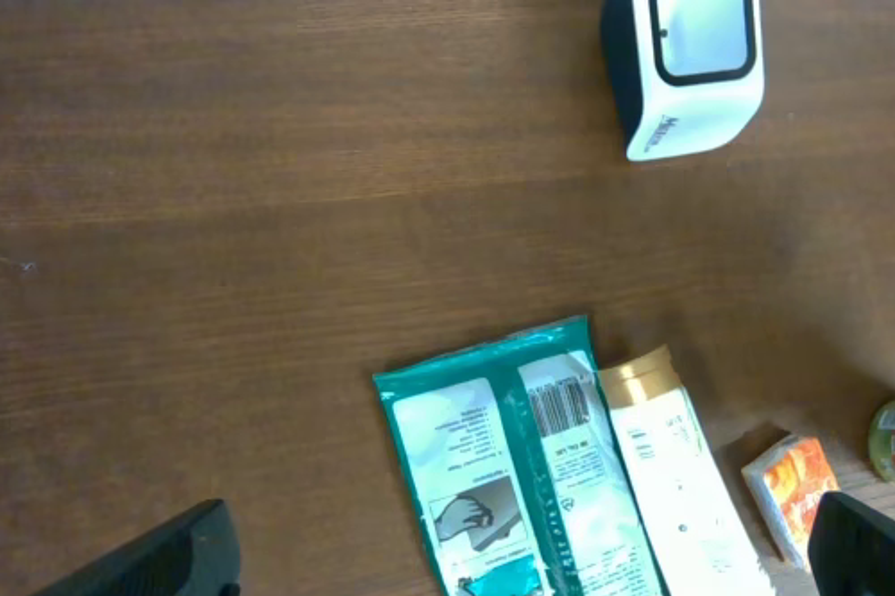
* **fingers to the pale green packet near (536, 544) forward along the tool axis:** 19 cm
